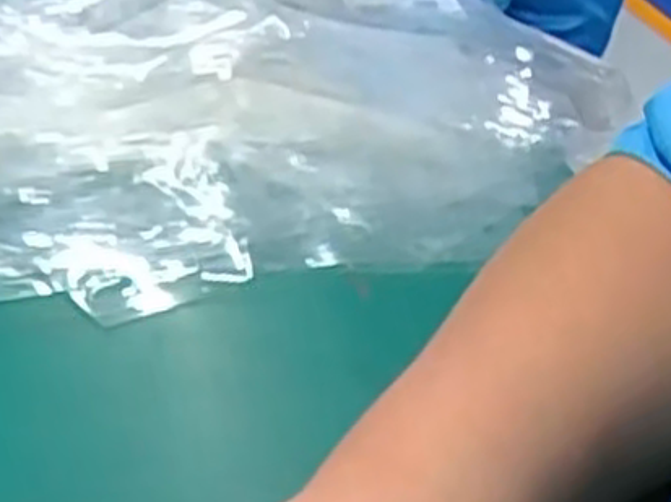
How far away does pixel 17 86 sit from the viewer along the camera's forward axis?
555 mm

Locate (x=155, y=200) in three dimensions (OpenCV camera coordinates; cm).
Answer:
(-7.6, -2.1, 49.8)

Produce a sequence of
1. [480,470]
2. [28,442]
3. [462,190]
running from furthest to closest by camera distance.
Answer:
[462,190] > [28,442] > [480,470]

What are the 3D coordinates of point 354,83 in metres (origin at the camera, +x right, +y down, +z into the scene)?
(0.010, -0.080, 0.549)

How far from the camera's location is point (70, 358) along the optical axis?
41.6 cm

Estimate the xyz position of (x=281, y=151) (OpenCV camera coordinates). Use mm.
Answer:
(-24, -46, 540)

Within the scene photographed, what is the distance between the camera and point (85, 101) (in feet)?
1.806

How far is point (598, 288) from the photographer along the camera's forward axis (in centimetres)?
30.6

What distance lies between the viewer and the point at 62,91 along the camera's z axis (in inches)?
21.69

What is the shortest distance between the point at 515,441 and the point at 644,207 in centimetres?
11.6

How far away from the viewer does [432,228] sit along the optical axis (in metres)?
0.491

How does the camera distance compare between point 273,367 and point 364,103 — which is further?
point 364,103

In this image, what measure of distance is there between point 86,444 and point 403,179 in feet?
0.679

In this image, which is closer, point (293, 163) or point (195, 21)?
point (293, 163)

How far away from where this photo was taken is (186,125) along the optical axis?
0.546 meters

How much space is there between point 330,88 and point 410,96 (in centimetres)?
4.3

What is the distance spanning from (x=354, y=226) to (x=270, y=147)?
0.235ft

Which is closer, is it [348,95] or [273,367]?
[273,367]

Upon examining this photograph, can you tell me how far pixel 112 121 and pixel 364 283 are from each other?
0.164 metres

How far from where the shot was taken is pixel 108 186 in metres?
0.515

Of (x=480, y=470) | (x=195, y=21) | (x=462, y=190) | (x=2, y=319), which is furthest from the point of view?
(x=195, y=21)

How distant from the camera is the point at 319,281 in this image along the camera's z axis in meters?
0.453

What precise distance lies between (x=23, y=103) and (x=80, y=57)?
3.9 cm
